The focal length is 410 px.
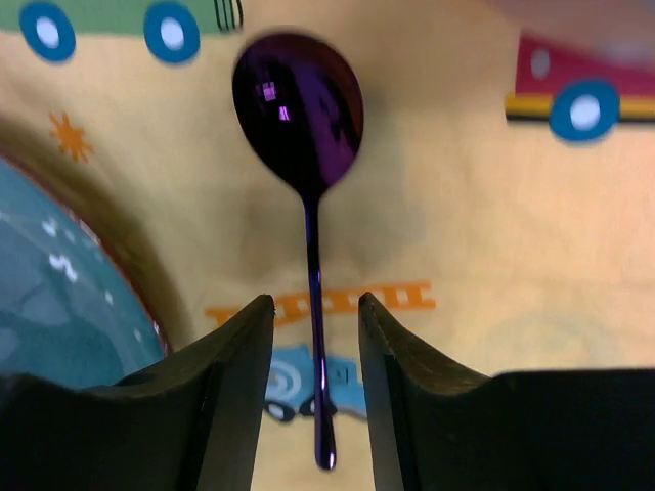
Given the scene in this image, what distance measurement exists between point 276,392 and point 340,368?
35mm

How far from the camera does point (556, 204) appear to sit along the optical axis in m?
0.130

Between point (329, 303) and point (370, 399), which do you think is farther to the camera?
point (329, 303)

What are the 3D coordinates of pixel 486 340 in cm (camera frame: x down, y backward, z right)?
(3.6, -15.9, 6.2)

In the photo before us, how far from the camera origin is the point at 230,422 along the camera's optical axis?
84 mm

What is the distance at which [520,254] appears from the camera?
0.140m

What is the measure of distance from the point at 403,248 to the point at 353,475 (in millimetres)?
139

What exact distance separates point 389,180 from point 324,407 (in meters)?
0.114

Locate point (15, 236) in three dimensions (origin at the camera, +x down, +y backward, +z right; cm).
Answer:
(-0.5, -16.7, -13.1)

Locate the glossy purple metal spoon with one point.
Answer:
[299, 107]

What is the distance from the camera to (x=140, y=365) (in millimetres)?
178

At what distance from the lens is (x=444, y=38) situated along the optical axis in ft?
0.374

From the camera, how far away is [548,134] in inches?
4.75

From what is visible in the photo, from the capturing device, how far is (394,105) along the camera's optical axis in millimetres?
125

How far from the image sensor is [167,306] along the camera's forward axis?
0.180m

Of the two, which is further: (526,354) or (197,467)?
(526,354)

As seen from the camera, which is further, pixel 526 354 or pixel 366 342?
pixel 526 354

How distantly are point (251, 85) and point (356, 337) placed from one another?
10.4 cm
